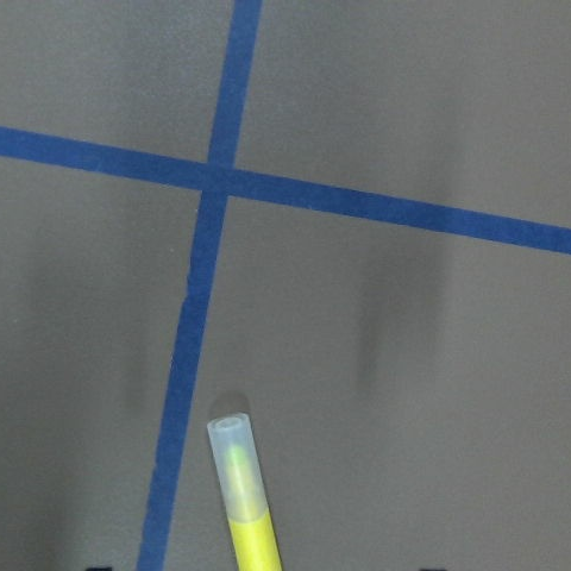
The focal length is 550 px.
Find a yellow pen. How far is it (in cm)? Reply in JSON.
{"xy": [231, 434], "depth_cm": 20.1}
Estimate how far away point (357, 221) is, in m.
0.21
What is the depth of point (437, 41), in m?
0.21
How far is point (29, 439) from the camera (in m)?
0.20
